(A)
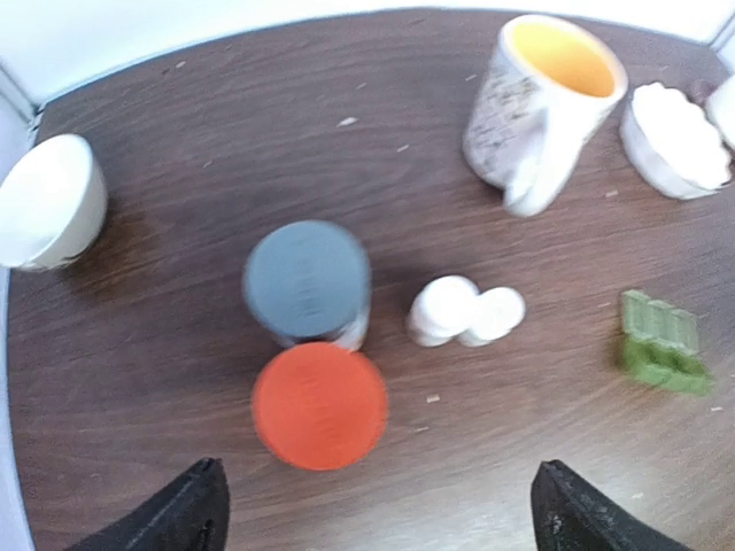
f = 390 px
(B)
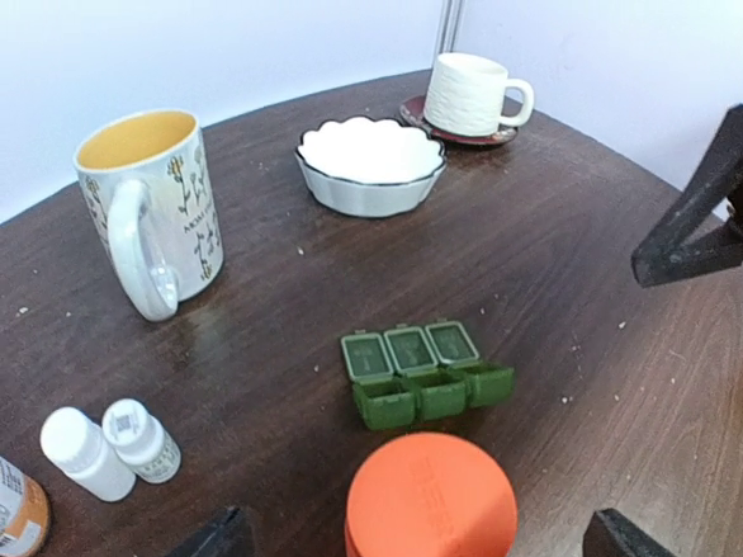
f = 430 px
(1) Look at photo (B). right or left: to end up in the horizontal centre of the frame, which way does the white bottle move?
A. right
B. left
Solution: A. right
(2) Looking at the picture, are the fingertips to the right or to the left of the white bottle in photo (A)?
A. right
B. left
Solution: B. left
